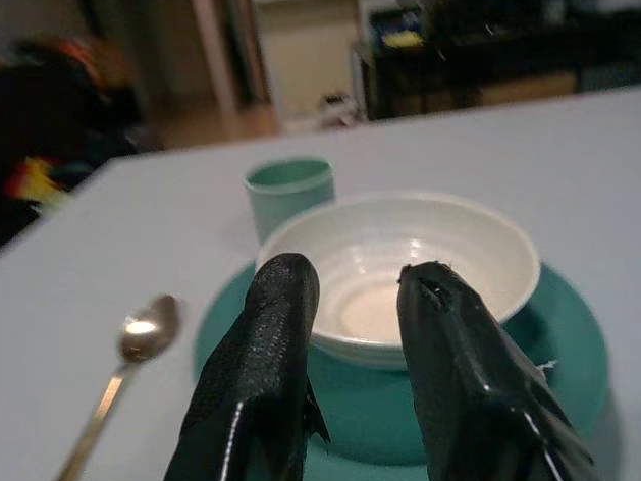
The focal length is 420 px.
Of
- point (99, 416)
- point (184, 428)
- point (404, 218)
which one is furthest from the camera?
point (404, 218)

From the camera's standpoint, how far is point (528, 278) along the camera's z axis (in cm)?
22.5

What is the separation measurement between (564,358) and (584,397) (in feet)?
0.085

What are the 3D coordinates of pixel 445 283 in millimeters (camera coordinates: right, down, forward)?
(25, 9, 83)

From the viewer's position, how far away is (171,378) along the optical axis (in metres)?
0.265

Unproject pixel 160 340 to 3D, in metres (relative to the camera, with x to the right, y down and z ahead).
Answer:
(-0.115, 0.072, 0.295)

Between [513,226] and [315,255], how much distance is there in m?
0.130

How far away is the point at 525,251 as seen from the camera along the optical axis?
242 mm

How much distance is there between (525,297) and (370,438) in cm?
10.6

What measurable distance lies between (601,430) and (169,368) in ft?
0.819

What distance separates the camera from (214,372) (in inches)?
2.48

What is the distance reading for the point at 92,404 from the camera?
0.846ft

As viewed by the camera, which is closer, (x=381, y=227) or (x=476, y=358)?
(x=476, y=358)

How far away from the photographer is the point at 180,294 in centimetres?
34.2

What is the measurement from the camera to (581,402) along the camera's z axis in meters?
0.198

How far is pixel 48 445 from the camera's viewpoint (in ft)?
0.779

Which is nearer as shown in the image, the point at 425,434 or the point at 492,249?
the point at 425,434

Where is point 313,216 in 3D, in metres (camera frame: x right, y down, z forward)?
(-0.005, -0.017, 0.298)

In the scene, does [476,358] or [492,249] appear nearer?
[476,358]

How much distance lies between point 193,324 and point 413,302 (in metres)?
0.252

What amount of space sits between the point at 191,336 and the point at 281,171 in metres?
0.167

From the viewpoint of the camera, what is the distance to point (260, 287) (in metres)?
0.080

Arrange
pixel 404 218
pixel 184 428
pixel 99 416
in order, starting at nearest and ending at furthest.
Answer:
pixel 184 428, pixel 99 416, pixel 404 218
